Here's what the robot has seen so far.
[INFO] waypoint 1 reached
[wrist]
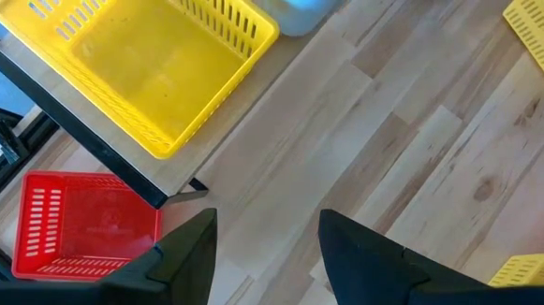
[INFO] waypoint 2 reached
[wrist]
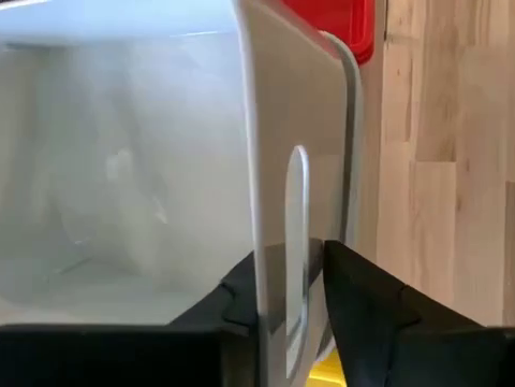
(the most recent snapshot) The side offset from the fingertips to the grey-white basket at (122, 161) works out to 10.0 cm to the left.
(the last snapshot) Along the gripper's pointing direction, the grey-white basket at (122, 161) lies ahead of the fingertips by 10.1 cm.
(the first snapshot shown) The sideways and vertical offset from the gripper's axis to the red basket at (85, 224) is 21.3 cm to the left and 13.7 cm down.
